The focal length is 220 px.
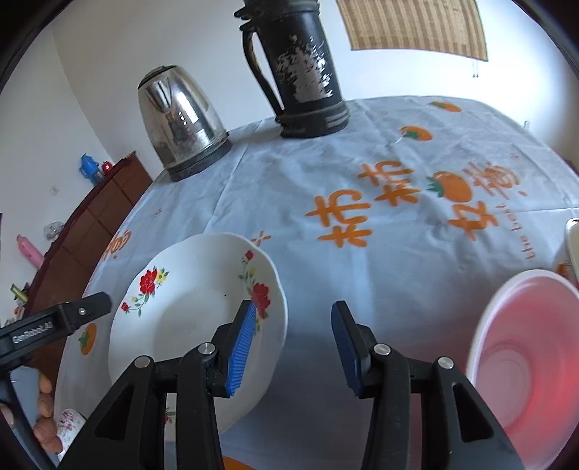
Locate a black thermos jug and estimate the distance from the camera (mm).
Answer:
(300, 69), 256 mm

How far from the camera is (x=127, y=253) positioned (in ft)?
0.95

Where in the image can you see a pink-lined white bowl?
(524, 361)

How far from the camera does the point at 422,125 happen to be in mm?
291

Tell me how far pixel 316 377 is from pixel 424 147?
30.8 centimetres

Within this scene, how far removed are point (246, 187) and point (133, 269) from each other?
0.20 m

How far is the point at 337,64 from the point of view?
110.9 centimetres

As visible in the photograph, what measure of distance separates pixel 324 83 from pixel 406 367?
0.37 metres

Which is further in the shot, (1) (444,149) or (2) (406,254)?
(1) (444,149)

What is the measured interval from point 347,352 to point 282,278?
10.2 cm

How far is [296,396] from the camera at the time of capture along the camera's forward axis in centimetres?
11.6

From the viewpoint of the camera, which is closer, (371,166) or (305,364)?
(305,364)

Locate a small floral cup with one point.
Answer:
(68, 422)

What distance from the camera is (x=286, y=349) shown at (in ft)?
0.46

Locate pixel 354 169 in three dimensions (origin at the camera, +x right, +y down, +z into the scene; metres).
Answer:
(0.076, -0.096, 0.248)

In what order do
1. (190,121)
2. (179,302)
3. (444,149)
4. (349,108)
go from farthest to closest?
(349,108) → (190,121) → (444,149) → (179,302)

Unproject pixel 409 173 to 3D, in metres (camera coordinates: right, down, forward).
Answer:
(0.135, -0.087, 0.218)

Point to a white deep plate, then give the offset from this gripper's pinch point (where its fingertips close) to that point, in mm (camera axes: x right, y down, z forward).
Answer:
(187, 325), offset (-93, 31, 44)

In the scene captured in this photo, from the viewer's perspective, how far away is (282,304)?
0.13 m

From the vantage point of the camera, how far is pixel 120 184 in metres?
1.57

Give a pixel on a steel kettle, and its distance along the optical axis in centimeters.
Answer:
(181, 119), 33.7 centimeters

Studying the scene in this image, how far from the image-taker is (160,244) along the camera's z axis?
0.885 ft
